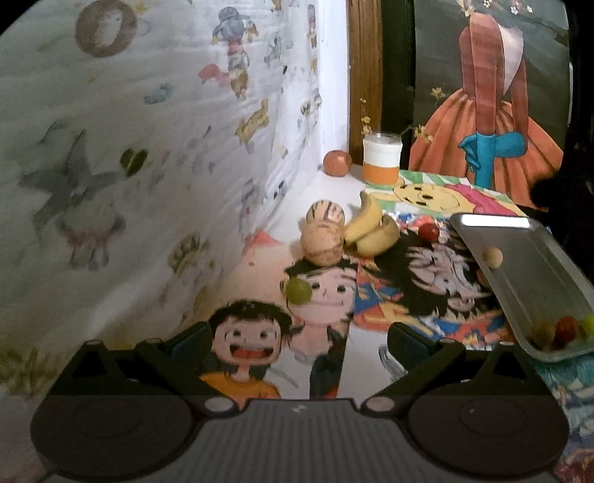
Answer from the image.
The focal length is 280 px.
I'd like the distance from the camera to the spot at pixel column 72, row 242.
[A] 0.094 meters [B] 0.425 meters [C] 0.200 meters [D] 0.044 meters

[A] 0.094 meters

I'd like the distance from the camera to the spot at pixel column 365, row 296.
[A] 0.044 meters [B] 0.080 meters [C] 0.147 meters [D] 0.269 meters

[D] 0.269 meters

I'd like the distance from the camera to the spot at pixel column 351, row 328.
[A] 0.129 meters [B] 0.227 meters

[B] 0.227 meters

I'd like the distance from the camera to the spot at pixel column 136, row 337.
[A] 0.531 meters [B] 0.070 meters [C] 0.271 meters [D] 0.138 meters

[D] 0.138 meters

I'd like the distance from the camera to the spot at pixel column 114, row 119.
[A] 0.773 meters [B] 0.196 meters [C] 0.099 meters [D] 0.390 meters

[C] 0.099 meters

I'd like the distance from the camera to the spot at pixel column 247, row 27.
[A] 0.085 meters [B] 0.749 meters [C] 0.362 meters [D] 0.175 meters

[D] 0.175 meters

